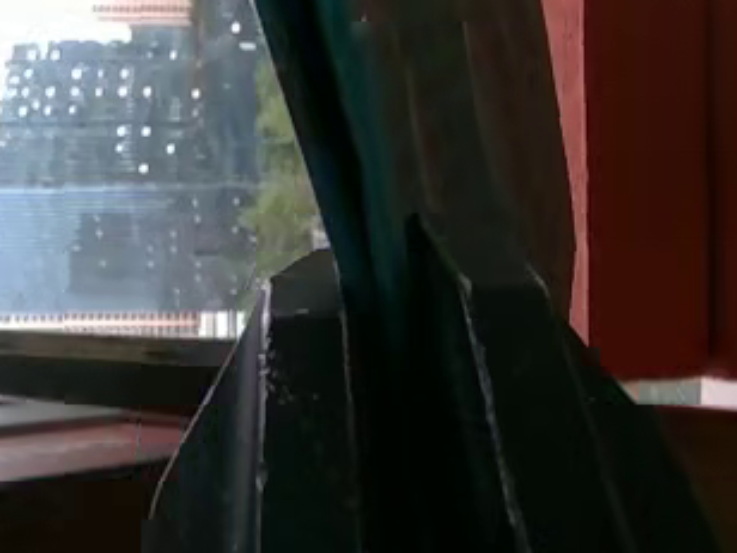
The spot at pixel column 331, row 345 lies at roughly 7.1 cm from the camera.
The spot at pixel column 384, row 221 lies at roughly 7.6 cm from the camera.
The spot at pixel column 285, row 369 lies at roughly 6.8 cm from the camera.
